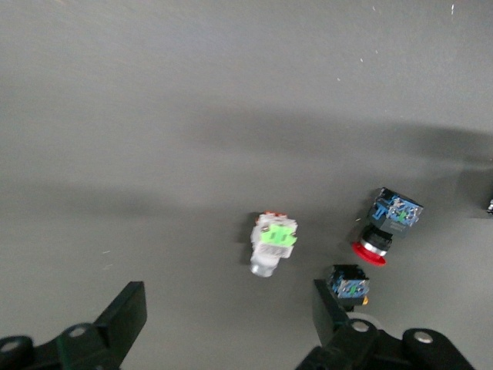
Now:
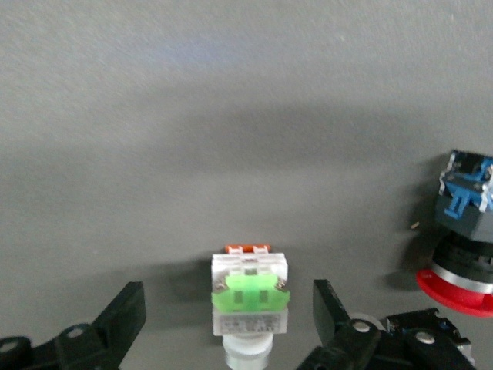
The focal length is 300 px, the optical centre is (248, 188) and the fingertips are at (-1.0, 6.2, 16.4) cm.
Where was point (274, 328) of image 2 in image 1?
[283, 255]
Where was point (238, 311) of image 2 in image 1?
[270, 242]
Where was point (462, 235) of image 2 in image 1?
[377, 227]
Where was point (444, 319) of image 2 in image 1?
[360, 270]
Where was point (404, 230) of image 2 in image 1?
[352, 221]
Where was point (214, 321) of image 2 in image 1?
[257, 245]
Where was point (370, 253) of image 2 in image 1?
[334, 229]
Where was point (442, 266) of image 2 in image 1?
[365, 240]
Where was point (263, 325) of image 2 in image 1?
[279, 252]
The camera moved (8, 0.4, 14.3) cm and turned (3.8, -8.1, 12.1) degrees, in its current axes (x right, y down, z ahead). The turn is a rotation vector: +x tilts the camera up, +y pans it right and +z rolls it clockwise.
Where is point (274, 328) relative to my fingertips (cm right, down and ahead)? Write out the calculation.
Match in image 1: (283, 255)
Lens distortion: small
With the camera's turn undone = (283, 255) rotated by (-3.8, 8.1, -12.1) degrees = (344, 265)
Parallax in x = 344 - 274 = 70 px
Pixels from centre = 344 - 248 = 96 px
Depth = (focal length * move right - pixels from centre * move ahead) / parallax = (300 * 8 - 96 * 14.3) / 70 = (2400 - 1372.8) / 70 = 1027.2 / 70 = 14.7 cm
Right of the camera = (x - centre x) * depth / focal length = (274 - 248) * 14.7 / 300 = 1.3 cm
Down from the camera = (y - centre y) * depth / focal length = (328 - 188) * 14.7 / 300 = 6.9 cm
From the fingertips = (right, down, depth) - fingertips = (1.3, 6.9, 14.7) - (-1.0, 6.2, 16.4) = (2.3, 0.7, -1.7) cm
Would closing now pinch that exact spot? maybe
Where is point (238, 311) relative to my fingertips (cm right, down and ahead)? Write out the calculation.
Match in image 1: (270, 242)
Lens distortion: small
With the camera's turn undone = (270, 242) rotated by (-3.8, 8.1, -12.1) degrees = (327, 254)
Parallax in x = 327 - 238 = 89 px
Pixels from centre = 327 - 248 = 79 px
Depth = (focal length * move right - pixels from centre * move ahead) / parallax = (300 * 8 - 79 * 14.3) / 89 = (2400 - 1129.7) / 89 = 1270.3 / 89 = 14.3 cm
Right of the camera = (x - centre x) * depth / focal length = (238 - 248) * 14.3 / 300 = -0.5 cm
Down from the camera = (y - centre y) * depth / focal length = (311 - 188) * 14.3 / 300 = 5.9 cm
From the fingertips = (right, down, depth) - fingertips = (-0.5, 5.9, 14.3) - (-1.0, 6.2, 16.4) = (0.5, -0.3, -2.1) cm
Would closing now pinch that exact spot? yes
